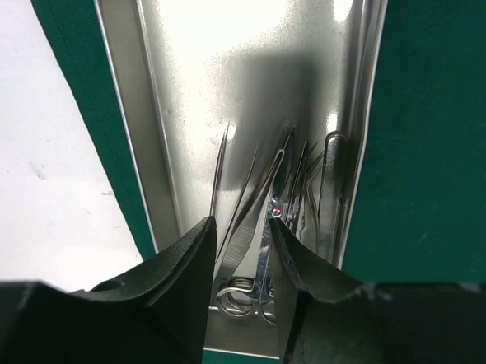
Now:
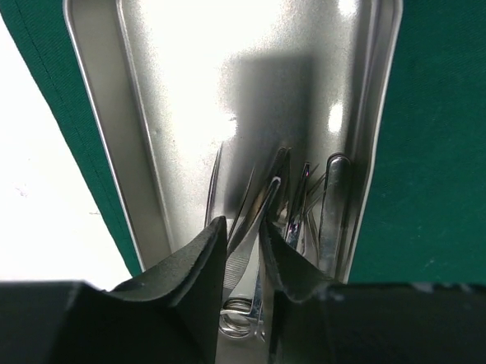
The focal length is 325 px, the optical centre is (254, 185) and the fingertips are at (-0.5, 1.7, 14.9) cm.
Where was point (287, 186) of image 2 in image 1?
[289, 164]
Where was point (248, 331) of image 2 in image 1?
[249, 310]
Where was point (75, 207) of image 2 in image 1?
[89, 188]
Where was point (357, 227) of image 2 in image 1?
[353, 201]
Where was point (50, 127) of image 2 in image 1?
[70, 108]
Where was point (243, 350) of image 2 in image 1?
[245, 329]
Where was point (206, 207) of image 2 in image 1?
[213, 185]
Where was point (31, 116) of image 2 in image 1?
[53, 98]
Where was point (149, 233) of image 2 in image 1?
[160, 211]
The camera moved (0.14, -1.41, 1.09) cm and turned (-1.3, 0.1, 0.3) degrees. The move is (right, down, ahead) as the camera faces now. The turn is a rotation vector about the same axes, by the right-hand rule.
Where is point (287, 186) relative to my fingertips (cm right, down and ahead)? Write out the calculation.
Same point in image 1: (289, 164)
Lens distortion: small
Without the rotation = (289, 164) rotated by (1.3, -0.1, -0.3) degrees = (288, 156)
Parallax in y = 156 - 186 = -30 px
Pixels from centre = 156 - 185 = -29 px
Depth = (focal length * move down - pixels from centre * move ahead) / parallax = (325 * (-1.41) - (-29) * 1.09) / (-30) = (-458.25 - (-31.61)) / (-30) = -426.64 / (-30) = 14.2 cm
Right of the camera = (x - centre x) * depth / focal length = (287 - 254) * 14.2 / 325 = 1.4 cm
Down from the camera = (y - centre y) * depth / focal length = (186 - 185) * 14.2 / 325 = 0.0 cm
Offset = (right, down, depth) - fingertips = (1.4, 0.0, 14.2) - (-0.5, 1.7, 14.9) = (1.9, -1.7, -0.7) cm
Is that point where the fingertips would close? maybe
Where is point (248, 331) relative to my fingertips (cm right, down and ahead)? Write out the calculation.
Same point in image 1: (249, 310)
Lens distortion: small
Without the rotation = (249, 310) rotated by (1.3, -0.1, -0.3) degrees = (249, 302)
Parallax in y = 302 - 331 = -29 px
Pixels from centre = 302 - 185 = 117 px
Depth = (focal length * move down - pixels from centre * move ahead) / parallax = (325 * (-1.41) - 117 * 1.09) / (-29) = (-458.25 - 127.53) / (-29) = -585.78 / (-29) = 20.2 cm
Right of the camera = (x - centre x) * depth / focal length = (248 - 254) * 20.2 / 325 = -0.4 cm
Down from the camera = (y - centre y) * depth / focal length = (331 - 185) * 20.2 / 325 = 9.1 cm
Offset = (right, down, depth) - fingertips = (-0.4, 9.1, 20.2) - (-0.5, 1.7, 14.9) = (0.1, 7.4, 5.3) cm
Is that point where the fingertips would close? no
